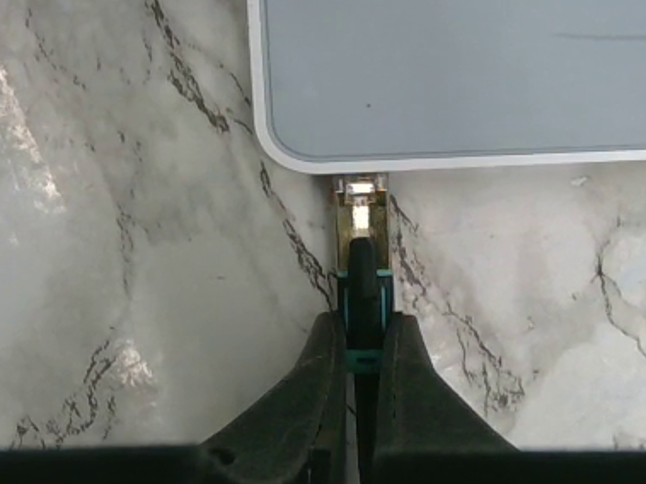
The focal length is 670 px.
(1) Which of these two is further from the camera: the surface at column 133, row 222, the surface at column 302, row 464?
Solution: the surface at column 133, row 222
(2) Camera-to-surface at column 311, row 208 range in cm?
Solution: 15.3 cm
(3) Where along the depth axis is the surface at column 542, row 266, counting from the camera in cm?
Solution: 16.2 cm
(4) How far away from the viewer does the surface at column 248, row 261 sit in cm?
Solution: 15.3 cm
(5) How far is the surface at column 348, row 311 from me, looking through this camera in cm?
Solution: 14.0 cm
